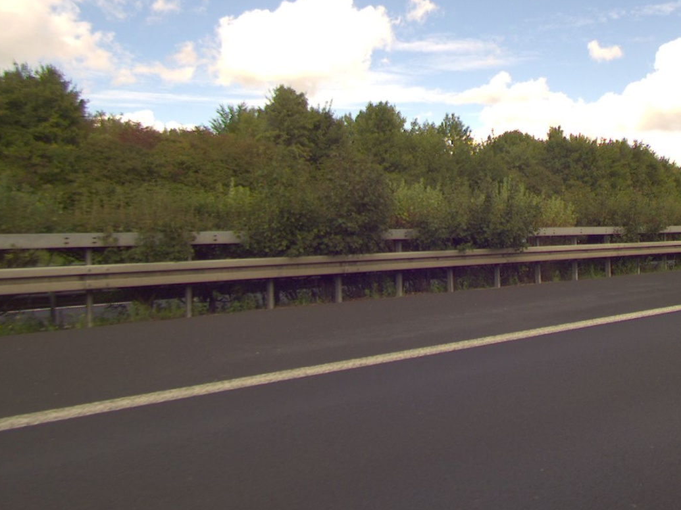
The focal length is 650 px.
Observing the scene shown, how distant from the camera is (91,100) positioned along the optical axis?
37.1m

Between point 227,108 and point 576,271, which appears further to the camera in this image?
point 227,108

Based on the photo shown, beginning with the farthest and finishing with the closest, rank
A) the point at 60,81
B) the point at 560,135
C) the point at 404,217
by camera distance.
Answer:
the point at 560,135 → the point at 60,81 → the point at 404,217

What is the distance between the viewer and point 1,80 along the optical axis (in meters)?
34.7

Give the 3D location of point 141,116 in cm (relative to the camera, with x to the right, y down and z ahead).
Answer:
(-1263, -862, 4387)

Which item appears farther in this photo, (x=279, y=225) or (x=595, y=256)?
(x=595, y=256)

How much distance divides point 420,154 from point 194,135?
17641mm

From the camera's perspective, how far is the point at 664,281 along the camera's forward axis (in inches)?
513

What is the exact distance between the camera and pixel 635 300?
10263mm

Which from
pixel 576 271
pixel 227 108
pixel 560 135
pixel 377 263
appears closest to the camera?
pixel 377 263

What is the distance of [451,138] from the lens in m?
55.4

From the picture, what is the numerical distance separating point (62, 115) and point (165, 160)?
5.11 metres

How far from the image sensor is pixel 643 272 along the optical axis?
15060mm

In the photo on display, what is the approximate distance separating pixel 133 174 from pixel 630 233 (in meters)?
25.7

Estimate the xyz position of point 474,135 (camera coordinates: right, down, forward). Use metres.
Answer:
(11.72, -10.07, 55.49)

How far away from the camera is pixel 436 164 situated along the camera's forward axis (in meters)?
49.1

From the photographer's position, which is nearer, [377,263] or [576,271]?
[377,263]

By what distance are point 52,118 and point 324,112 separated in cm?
1705

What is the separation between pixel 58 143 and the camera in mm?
32779

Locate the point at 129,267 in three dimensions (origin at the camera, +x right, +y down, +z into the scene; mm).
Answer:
(-2804, 149, 9402)

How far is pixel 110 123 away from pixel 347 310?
3209 cm

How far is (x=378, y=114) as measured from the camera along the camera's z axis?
50.2 metres

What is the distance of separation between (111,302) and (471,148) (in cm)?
4372
